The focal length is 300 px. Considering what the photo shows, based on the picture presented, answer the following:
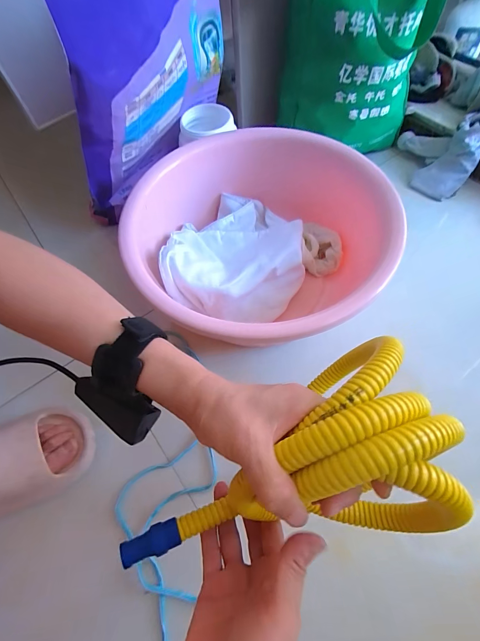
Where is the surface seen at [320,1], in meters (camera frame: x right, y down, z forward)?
(0.118, -0.463, 0.447)

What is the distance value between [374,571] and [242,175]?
637 mm

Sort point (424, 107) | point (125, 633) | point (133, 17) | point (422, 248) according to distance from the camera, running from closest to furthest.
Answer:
point (133, 17) → point (125, 633) → point (422, 248) → point (424, 107)

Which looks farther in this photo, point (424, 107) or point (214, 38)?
point (424, 107)

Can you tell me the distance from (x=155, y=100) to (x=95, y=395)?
1.258ft

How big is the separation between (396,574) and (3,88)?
1.614 metres

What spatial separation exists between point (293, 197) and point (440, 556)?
1.929 feet

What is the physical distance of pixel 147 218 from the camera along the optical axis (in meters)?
0.553

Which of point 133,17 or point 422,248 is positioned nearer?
point 133,17

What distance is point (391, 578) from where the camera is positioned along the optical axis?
368 mm

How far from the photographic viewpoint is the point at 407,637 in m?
0.334

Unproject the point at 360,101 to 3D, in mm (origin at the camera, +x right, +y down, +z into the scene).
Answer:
(217, -392, 550)

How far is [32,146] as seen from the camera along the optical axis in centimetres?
131.7

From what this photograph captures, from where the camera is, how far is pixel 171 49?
0.373 meters

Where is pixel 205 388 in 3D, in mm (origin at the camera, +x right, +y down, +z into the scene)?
(-24, 47, 211)

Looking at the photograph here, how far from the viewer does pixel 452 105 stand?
68.1 centimetres

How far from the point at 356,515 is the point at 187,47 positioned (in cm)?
57.5

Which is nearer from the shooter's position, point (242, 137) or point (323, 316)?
point (323, 316)

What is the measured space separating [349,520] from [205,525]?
0.387 feet

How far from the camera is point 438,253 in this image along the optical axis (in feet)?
1.996

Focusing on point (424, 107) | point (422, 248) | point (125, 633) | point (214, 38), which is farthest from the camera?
point (424, 107)

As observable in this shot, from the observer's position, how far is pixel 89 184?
48.8 cm

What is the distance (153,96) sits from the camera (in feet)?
1.296
